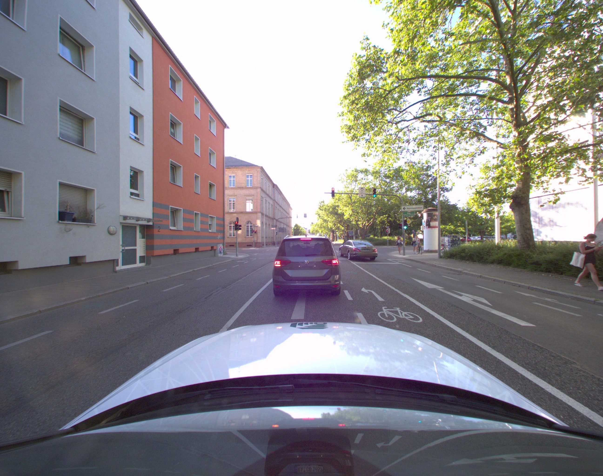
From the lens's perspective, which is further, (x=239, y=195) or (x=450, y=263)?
(x=239, y=195)

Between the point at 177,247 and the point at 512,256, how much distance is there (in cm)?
1773

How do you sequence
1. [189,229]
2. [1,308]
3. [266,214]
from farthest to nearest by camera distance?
[266,214] > [189,229] > [1,308]

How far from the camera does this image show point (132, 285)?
7.64 meters

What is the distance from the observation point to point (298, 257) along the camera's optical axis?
5453 millimetres

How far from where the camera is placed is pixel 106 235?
30.0 feet

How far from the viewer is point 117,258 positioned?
380 inches

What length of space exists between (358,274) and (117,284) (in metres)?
8.79

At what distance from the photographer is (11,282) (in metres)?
6.44

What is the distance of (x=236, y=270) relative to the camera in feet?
37.0

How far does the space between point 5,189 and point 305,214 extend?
36.4 meters

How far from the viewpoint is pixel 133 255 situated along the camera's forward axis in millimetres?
11122

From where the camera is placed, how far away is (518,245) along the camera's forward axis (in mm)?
10465

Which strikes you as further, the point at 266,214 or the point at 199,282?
the point at 266,214

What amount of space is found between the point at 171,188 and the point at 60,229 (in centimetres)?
648

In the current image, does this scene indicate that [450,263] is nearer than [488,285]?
No

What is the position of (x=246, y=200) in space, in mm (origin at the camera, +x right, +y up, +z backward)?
(-10095, 6081, -38616)

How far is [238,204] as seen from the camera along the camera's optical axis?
38369 mm

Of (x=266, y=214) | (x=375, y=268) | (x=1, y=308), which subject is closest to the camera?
(x=1, y=308)

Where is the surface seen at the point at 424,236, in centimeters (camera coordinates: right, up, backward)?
(1145, 0, -2173)

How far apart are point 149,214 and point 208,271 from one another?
4.35m

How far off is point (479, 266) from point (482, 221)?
4043 centimetres

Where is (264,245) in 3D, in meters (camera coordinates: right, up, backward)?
(-6.95, -1.40, -38.42)
